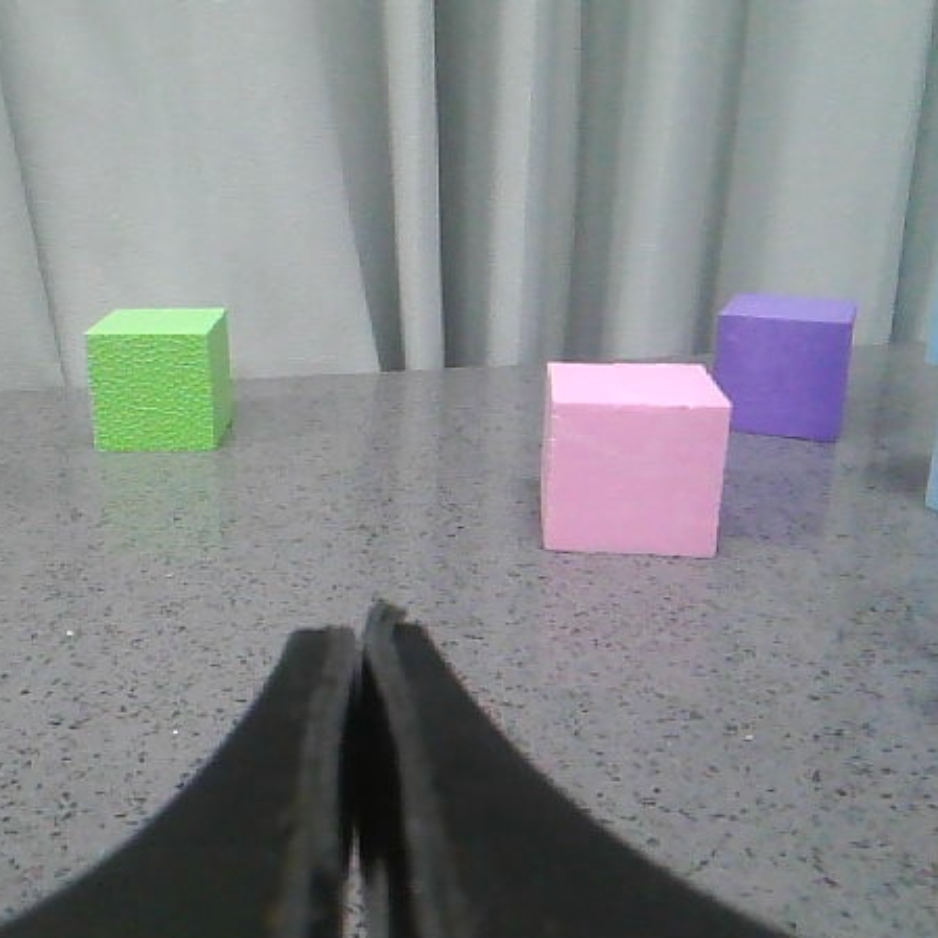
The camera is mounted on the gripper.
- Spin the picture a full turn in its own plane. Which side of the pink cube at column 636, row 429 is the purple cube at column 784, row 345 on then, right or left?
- right
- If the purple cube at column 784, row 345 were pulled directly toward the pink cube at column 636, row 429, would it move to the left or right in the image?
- left
